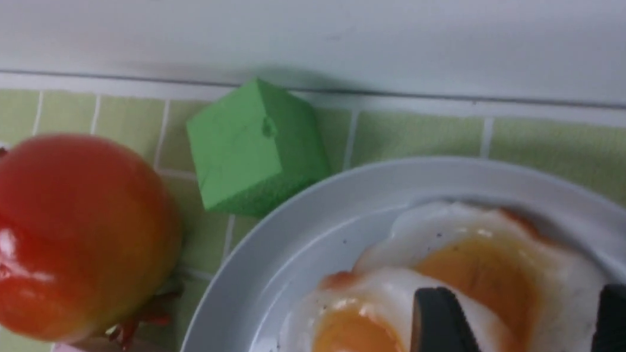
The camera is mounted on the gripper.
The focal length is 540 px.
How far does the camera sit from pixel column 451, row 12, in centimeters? The depth is 13 centimeters.
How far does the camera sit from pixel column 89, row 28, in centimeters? The depth is 20 centimeters.
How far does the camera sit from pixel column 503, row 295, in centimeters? The depth is 16 centimeters.
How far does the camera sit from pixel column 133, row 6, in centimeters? The depth is 17 centimeters.
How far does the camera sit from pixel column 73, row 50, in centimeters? The depth is 24 centimeters.
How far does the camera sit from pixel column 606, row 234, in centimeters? The depth is 15 centimeters.
